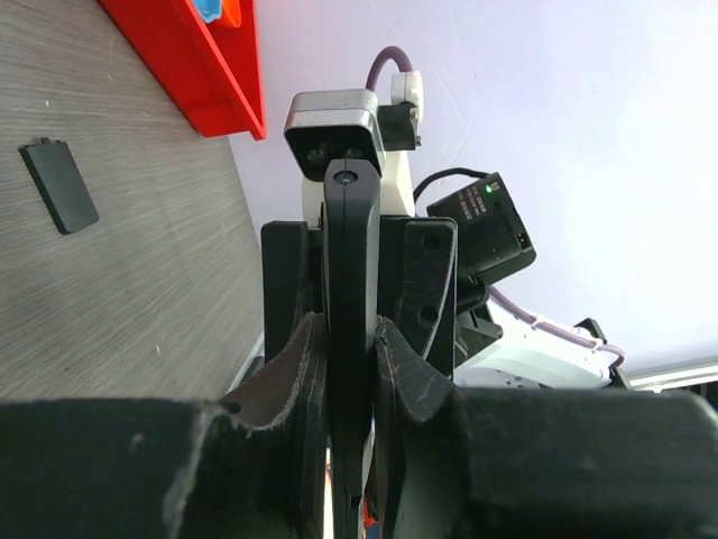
Query: what depth is point column 119, row 149 at
(Unit: cm)
Result: Approximately 36.2 cm.
Query: Depth reading at point column 557, row 49? (Unit: cm)
Result: Approximately 65.6 cm.
Query: closer one? point column 152, row 27 / point column 47, row 348
Result: Point column 47, row 348.
Query: Work out which of point column 154, row 371 and point column 297, row 55 is closer to the camera.
Result: Point column 154, row 371.
Query: From where this photo was taken, how far away is point column 348, row 417? (Unit: cm)
Result: Approximately 11.3 cm.
